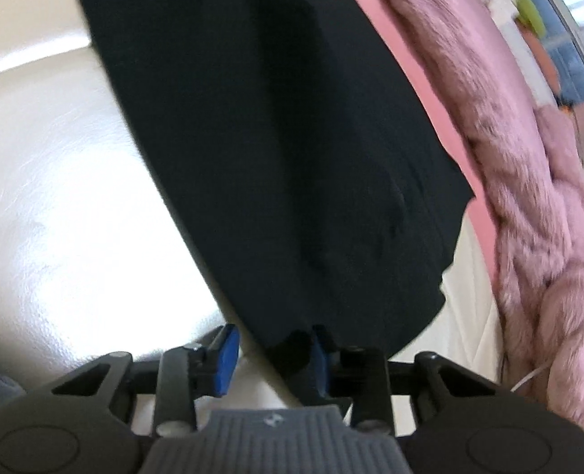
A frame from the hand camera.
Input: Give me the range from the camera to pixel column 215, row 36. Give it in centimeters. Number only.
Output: 18.8
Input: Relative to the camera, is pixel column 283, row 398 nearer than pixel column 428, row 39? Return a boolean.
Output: true
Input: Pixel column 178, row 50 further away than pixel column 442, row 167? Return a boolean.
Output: false
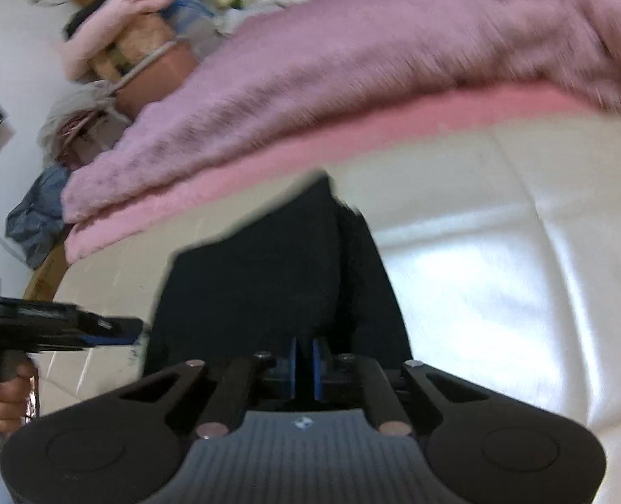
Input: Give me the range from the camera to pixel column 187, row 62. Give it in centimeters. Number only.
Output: 171.9
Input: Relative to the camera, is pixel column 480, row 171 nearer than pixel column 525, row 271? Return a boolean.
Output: false
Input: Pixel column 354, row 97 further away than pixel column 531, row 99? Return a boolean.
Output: true
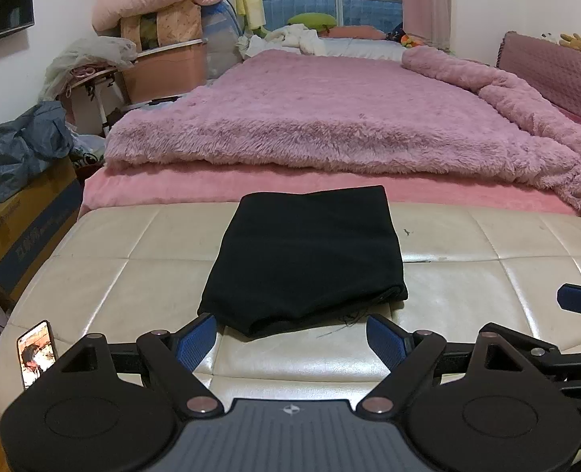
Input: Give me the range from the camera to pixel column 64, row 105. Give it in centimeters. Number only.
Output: 112.6
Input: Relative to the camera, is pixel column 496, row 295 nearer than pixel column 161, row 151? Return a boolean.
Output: true
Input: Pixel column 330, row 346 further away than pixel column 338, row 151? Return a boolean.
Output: false
